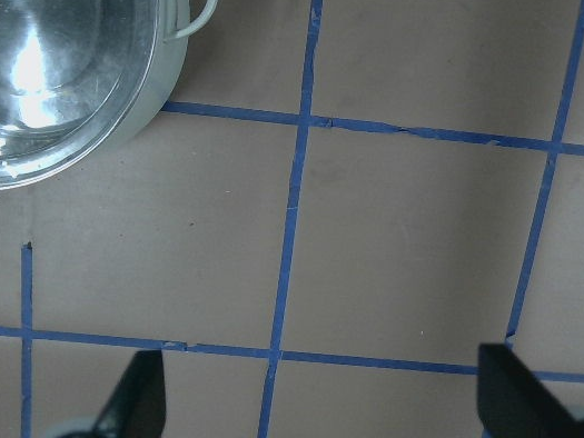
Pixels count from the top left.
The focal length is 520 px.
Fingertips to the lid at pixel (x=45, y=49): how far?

30.4 cm

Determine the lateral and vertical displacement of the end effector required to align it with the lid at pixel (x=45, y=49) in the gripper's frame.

left 17.7 cm, up 12.0 cm

